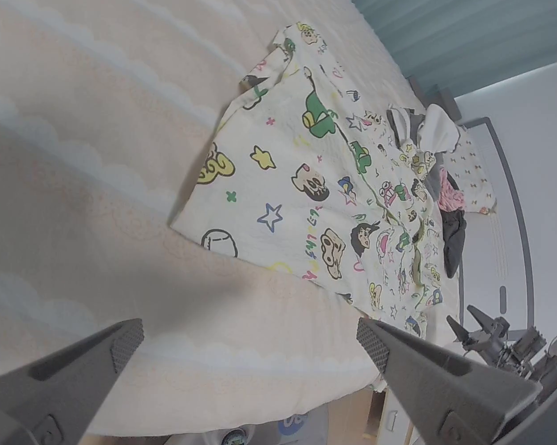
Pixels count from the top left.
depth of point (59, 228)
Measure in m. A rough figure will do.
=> Roughly 0.08 meters.
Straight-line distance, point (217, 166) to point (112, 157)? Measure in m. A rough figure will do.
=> Roughly 0.07 meters.
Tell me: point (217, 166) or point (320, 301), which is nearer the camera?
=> Point (217, 166).
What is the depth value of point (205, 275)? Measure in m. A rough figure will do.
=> Roughly 0.14 meters.
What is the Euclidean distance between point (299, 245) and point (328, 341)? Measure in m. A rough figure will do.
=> Roughly 0.11 meters.
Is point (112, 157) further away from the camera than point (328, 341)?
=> No.
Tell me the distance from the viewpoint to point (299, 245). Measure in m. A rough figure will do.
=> Roughly 0.19 meters.
